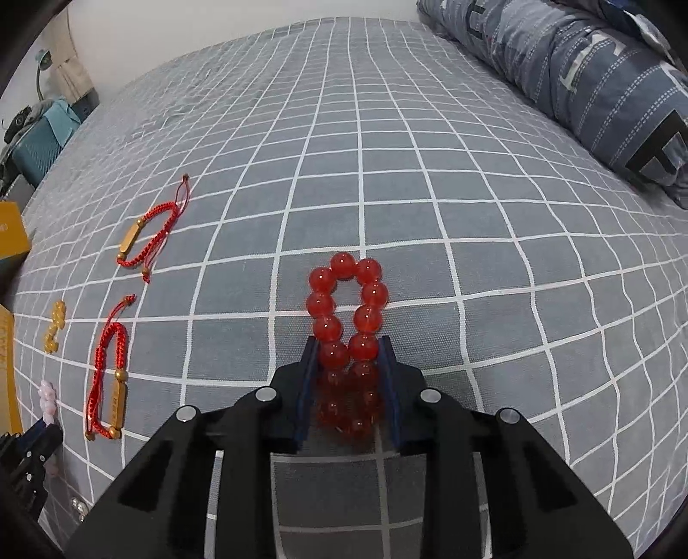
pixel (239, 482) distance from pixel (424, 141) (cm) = 26.4
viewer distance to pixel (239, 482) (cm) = 3.9
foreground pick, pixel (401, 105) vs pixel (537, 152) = pixel (537, 152)
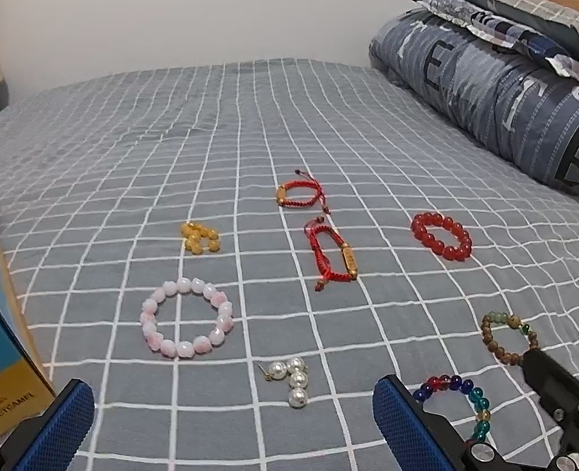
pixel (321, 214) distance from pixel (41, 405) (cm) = 32.0
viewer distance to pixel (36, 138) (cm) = 70.2
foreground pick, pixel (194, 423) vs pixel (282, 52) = pixel (194, 423)
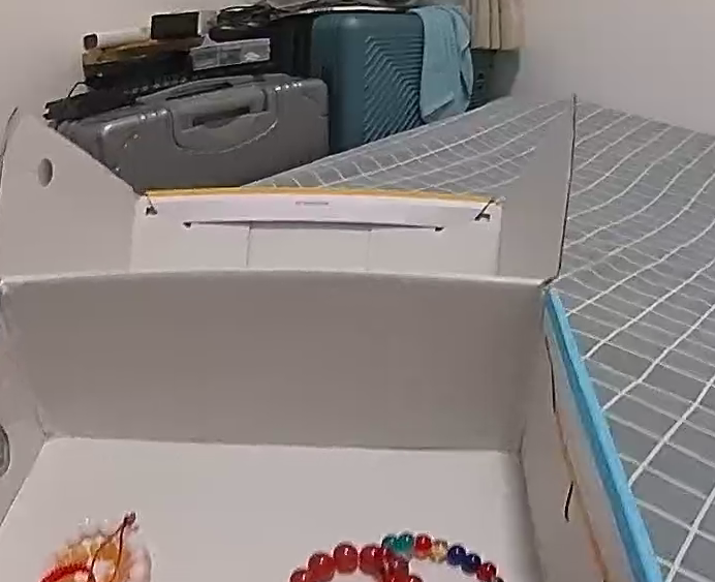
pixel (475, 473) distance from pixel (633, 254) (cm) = 48.1
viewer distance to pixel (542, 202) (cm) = 39.5
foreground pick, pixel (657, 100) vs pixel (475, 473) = pixel (475, 473)
